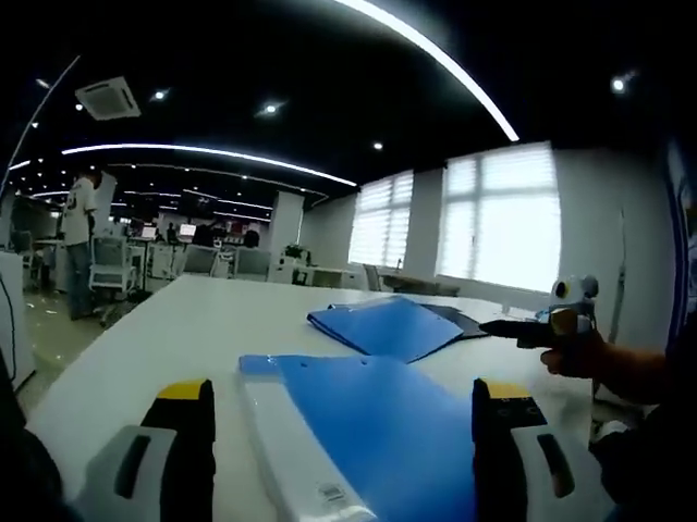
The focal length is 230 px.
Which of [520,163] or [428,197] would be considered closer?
[520,163]

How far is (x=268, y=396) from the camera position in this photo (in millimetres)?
191

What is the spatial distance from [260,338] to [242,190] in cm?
604.3

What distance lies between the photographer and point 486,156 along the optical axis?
2372mm

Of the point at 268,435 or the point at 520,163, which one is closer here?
the point at 268,435

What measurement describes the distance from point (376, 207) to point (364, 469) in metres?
4.69

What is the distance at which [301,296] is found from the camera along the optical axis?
2.684 feet

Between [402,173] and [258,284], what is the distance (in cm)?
382.3

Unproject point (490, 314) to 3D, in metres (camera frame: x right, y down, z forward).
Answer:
(0.753, 0.203, 1.020)

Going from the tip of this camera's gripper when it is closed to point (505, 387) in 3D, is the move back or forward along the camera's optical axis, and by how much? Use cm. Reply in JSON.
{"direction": "back", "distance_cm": 5.0}

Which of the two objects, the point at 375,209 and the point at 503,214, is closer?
the point at 503,214

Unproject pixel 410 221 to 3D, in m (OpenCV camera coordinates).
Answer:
(1.051, -0.905, 3.627)

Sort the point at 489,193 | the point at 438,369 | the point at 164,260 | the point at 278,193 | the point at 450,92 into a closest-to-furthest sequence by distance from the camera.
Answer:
the point at 438,369
the point at 450,92
the point at 489,193
the point at 164,260
the point at 278,193

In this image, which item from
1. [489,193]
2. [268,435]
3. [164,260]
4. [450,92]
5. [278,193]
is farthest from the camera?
[278,193]

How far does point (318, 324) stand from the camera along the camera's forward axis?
456 mm

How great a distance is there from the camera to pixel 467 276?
8.614 ft

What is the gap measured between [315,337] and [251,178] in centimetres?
548.4

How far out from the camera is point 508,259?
2.14 metres

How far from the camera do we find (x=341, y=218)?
576.7 cm

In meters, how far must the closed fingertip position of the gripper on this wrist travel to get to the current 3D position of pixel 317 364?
0.17

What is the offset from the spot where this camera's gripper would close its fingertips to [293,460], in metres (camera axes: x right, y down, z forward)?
(-0.033, 0.074, -0.009)

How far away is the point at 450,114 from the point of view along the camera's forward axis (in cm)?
221.3

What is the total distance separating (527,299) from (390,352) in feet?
7.79

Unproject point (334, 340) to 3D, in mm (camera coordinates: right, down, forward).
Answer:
(-21, 119, 409)

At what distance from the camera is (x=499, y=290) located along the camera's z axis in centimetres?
219.7

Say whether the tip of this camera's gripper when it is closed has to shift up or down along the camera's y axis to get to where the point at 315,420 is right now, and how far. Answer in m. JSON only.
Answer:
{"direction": "down", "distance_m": 0.075}

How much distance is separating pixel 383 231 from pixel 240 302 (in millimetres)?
3881
